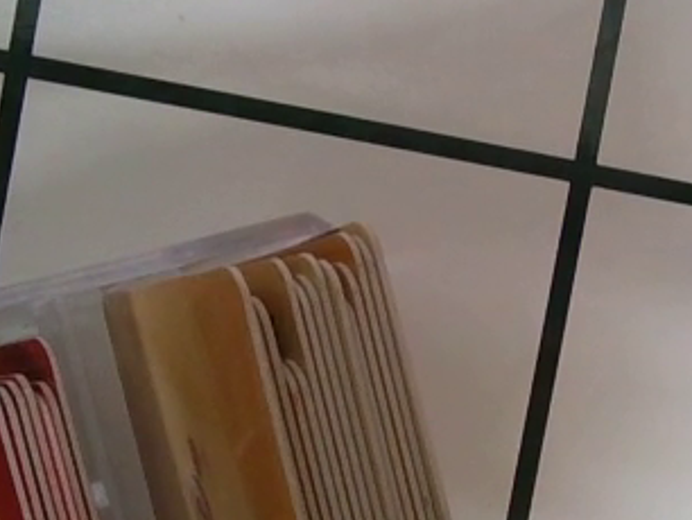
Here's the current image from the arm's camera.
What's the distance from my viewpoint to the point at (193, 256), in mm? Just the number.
161
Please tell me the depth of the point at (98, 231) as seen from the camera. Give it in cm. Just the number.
16.2
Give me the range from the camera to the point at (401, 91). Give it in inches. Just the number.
6.2
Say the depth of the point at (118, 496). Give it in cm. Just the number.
10.4
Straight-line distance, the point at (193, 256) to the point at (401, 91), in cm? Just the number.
4.6
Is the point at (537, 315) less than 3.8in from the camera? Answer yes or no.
no
